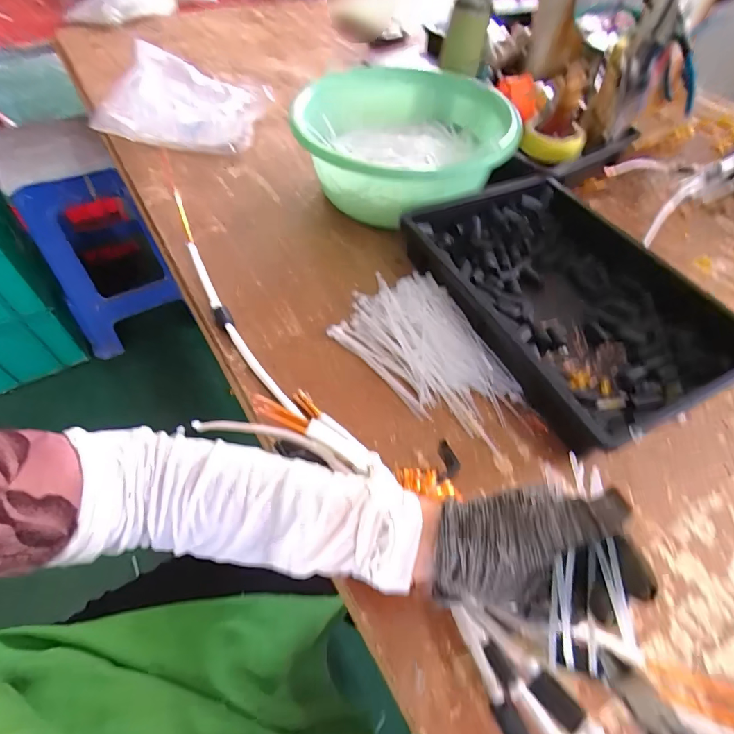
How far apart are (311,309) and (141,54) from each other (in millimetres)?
558

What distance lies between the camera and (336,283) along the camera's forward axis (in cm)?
54.3

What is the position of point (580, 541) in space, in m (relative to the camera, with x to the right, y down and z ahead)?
(0.128, 0.105, 0.256)

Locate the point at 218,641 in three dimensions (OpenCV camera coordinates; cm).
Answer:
(-13.6, 25.2, 39.1)

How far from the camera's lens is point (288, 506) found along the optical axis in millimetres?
283

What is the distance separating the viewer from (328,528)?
28.3 cm

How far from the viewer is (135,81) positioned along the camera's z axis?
2.338 feet

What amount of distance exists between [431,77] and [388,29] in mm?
677

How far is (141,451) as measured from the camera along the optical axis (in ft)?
0.950

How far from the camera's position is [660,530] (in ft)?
1.225

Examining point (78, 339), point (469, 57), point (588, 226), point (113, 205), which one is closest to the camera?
point (588, 226)

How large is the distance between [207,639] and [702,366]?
56.6cm

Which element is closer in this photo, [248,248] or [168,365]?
[248,248]

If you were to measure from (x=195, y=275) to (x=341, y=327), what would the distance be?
195 millimetres

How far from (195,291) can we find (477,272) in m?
0.351

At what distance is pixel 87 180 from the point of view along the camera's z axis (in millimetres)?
1015

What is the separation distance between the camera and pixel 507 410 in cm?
44.3

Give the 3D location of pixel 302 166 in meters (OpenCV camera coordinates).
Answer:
(-0.105, -0.326, 0.692)

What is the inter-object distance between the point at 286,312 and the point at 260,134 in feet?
1.348

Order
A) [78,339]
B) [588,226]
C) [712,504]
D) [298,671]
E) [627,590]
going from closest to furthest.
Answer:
[627,590], [712,504], [298,671], [588,226], [78,339]

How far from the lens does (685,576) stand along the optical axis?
13.87 inches

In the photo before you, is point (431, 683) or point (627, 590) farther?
point (431, 683)

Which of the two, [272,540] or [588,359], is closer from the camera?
[272,540]
